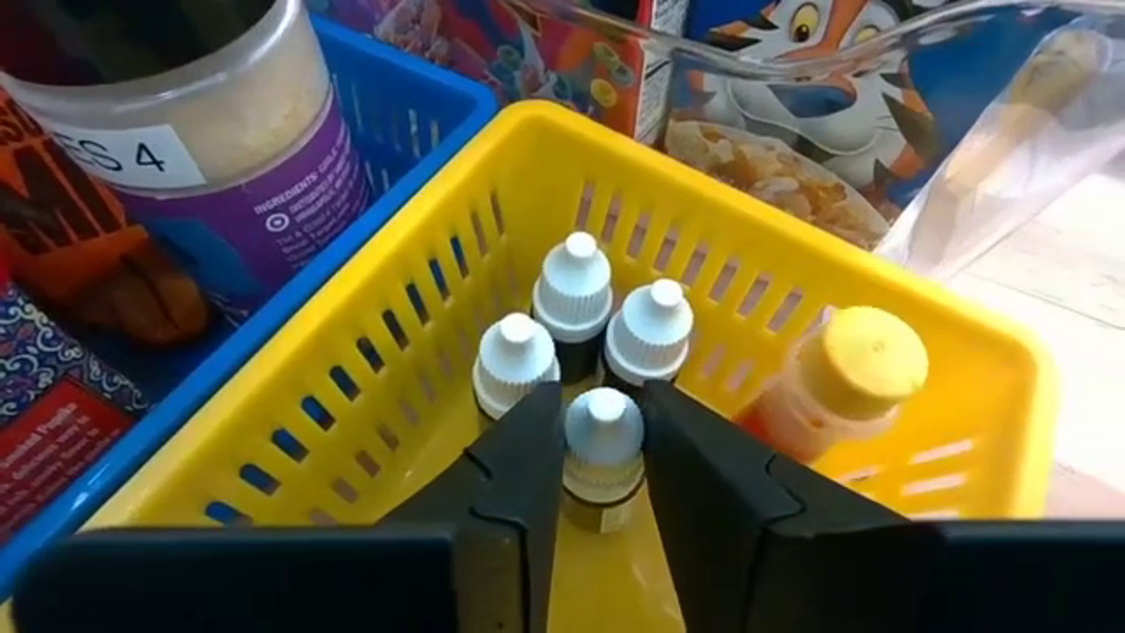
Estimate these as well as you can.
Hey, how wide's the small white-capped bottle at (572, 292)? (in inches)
0.7
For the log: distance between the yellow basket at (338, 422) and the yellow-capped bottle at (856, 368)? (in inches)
3.7
